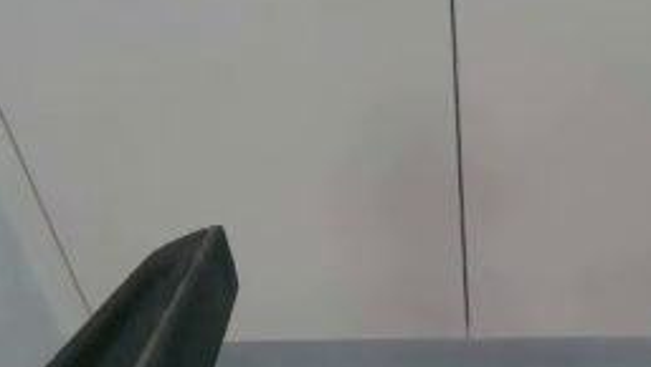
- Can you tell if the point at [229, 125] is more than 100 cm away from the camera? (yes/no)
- No.
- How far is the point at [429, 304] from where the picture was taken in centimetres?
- 88.5 cm.
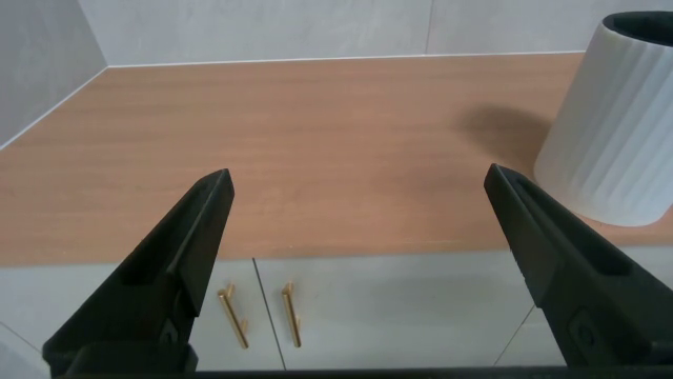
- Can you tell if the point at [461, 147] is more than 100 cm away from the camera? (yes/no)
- No.
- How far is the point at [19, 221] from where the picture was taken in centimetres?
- 42.1 cm.
